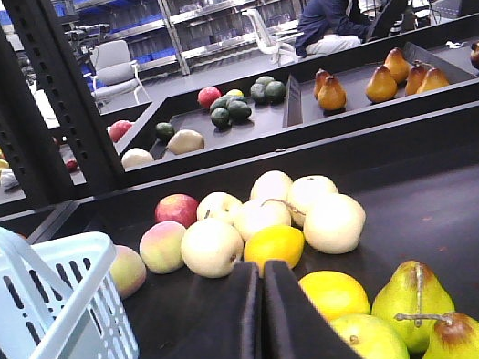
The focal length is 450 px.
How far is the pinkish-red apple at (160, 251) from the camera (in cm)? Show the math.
Actual span: about 7.8 cm
Endpoints: (159, 273), (163, 222)
Apparent span = sqrt((163 - 159)^2 + (273 - 222)^2) = 51 px
Depth = focal length * actual span / apparent span = 450 * 7.8 / 51 = 68.8 cm
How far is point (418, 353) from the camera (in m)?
0.42
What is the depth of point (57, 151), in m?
0.95
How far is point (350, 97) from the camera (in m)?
1.25
